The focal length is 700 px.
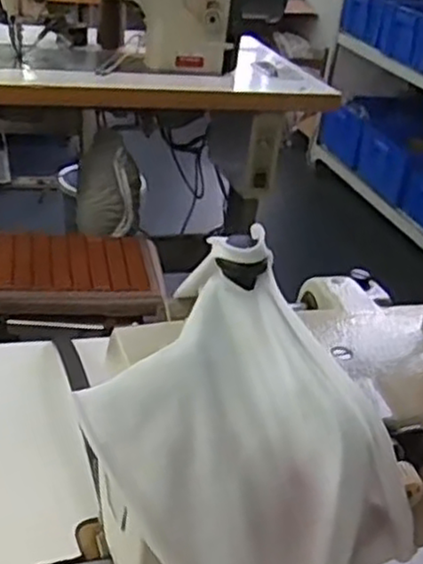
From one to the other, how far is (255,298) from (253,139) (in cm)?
130.6

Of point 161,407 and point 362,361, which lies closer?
point 161,407

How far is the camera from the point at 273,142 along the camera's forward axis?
1510 millimetres

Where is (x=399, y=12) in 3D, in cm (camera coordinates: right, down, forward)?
(61.6, -87.9, 241.9)

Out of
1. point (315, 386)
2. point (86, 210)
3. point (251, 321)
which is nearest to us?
point (315, 386)

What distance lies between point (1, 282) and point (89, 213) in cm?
29.6

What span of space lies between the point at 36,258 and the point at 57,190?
984 mm

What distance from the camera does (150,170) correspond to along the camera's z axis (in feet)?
6.54

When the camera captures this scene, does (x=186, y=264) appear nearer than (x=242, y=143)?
No

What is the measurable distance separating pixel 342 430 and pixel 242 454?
0.135 ft

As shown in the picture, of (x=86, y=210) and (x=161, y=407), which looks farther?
(x=86, y=210)

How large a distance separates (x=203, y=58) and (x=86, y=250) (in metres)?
0.48

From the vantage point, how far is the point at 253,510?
0.22 meters

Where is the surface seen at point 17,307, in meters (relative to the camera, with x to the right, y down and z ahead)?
(-0.313, 0.043, 1.126)

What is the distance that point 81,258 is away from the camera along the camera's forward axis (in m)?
1.27

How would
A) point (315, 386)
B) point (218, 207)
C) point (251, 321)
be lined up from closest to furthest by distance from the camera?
point (315, 386), point (251, 321), point (218, 207)

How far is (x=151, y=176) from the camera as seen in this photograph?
2015 mm

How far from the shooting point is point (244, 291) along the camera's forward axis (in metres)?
0.24

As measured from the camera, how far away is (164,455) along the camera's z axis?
217mm

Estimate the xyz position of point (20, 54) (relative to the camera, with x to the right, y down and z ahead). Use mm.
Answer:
(-376, -444, 1415)

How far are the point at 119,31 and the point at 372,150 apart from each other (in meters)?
1.35

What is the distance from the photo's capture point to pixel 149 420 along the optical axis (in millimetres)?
216

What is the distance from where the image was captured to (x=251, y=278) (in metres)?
0.24
